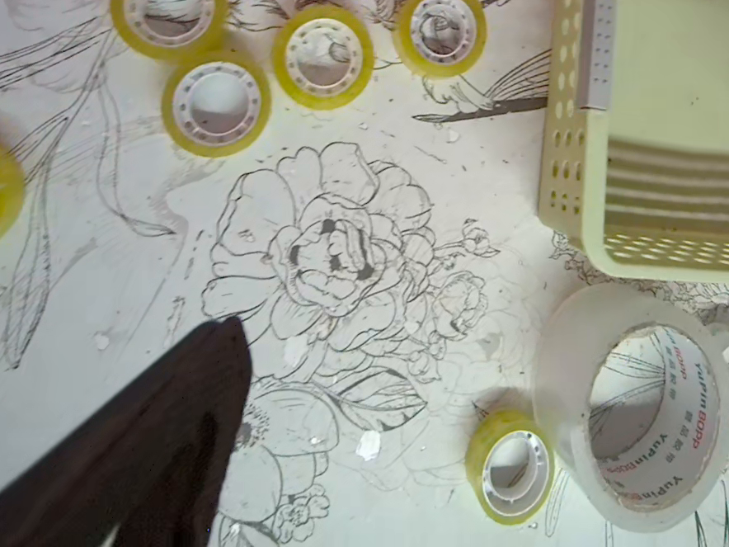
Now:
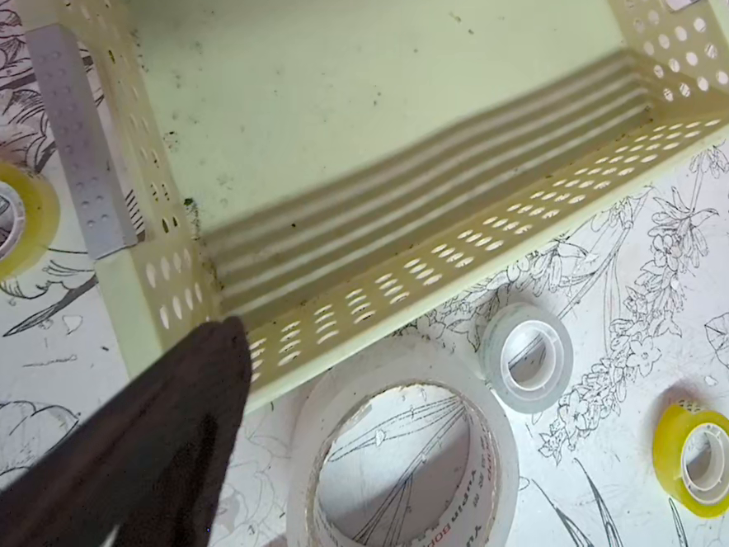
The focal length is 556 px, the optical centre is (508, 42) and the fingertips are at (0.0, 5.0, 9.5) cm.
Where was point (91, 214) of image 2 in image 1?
[597, 74]
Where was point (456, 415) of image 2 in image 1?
[657, 383]
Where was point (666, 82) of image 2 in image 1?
out of view
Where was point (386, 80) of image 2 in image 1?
[704, 91]
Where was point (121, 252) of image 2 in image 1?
[602, 112]
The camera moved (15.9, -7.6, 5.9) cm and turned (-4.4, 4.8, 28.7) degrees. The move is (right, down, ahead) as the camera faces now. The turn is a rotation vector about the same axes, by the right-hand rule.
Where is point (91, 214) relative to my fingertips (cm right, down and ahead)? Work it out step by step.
Match in image 1: (597, 74)
Lens distortion: small
With the camera's turn undone = (597, 74) rotated by (4.4, -4.8, -28.7) degrees = (546, -2)
Parallax in x = 546 − 91 = 455 px
Pixels from centre = 546 − 508 = 38 px
Depth = (focal length × move right − pixels from centre × move ahead) / parallax = (556 × 15.9 − 38 × 5.9) / 455 = (8840.4 − 224.2) / 455 = 8616.2 / 455 = 18.9 cm
Right of the camera ≈ -14.2 cm
Down from the camera ≈ 5.5 cm
From the fingertips = (right, down, depth) − fingertips = (-14.2, 5.5, 18.9) − (0.0, 5.0, 9.5) = (-14.2, 0.5, 9.4) cm
Between the fingers? no
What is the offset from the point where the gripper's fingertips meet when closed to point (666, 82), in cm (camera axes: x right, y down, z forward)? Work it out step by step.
Match in image 1: out of view, so can't triangulate
Depth by eye ≈ 34.2 cm
Right of the camera ≈ 9.8 cm
Down from the camera ≈ 2.3 cm
From the fingertips = (right, down, depth) − fingertips = (9.8, 2.3, 34.2) − (0.0, 5.0, 9.5) = (9.8, -2.7, 24.7) cm
Between the fingers? no
